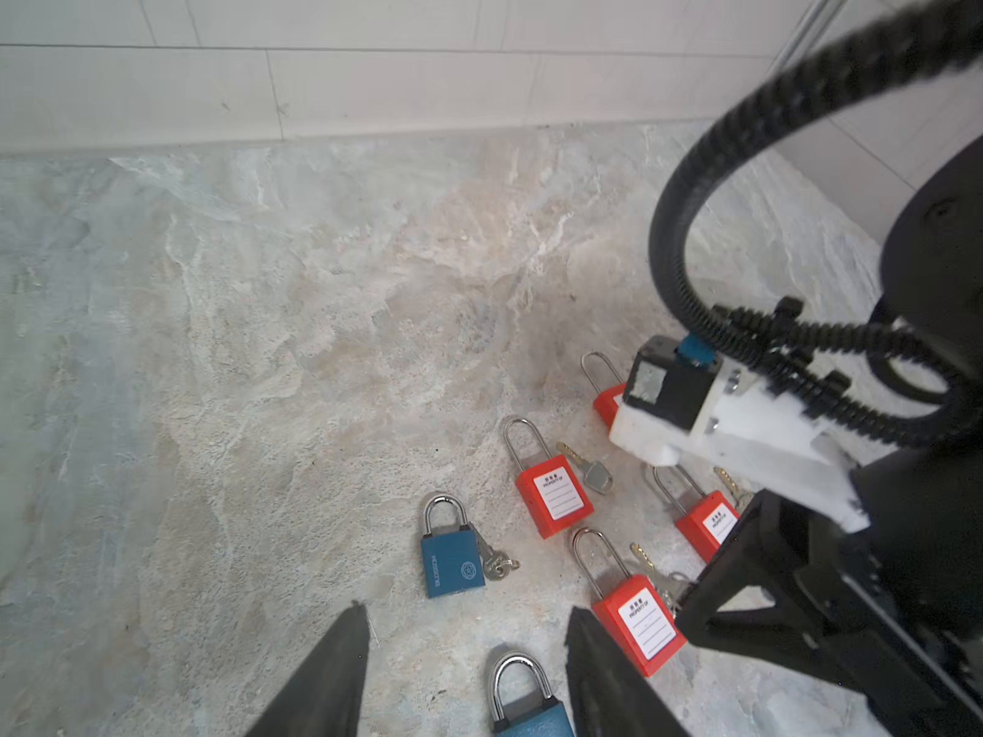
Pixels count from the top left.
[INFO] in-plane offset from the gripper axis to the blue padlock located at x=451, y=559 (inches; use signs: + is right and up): [-0.3, -4.9]
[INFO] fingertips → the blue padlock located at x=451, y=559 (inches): 7.2
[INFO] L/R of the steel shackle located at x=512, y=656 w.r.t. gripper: right
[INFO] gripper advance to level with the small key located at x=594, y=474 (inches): 8.1
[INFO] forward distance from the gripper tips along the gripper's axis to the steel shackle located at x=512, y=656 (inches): 4.0
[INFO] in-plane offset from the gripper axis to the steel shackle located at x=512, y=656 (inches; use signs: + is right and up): [1.3, -6.7]
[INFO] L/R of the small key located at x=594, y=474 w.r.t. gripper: right
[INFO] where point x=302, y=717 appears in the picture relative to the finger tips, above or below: below
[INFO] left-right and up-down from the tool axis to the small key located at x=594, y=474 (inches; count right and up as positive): [4.2, -4.6]
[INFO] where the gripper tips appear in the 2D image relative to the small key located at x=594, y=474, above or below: below
